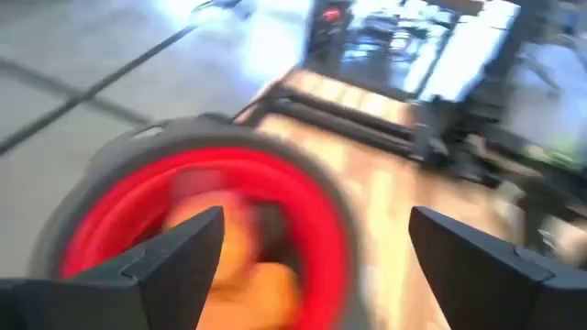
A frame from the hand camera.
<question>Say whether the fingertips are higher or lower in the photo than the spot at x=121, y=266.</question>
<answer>higher</answer>
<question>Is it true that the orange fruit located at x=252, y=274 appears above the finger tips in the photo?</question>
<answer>no</answer>
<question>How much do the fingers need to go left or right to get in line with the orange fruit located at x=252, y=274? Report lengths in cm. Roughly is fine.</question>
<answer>left: 4 centimetres</answer>
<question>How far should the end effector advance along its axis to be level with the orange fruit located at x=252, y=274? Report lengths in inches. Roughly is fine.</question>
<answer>approx. 3 inches</answer>
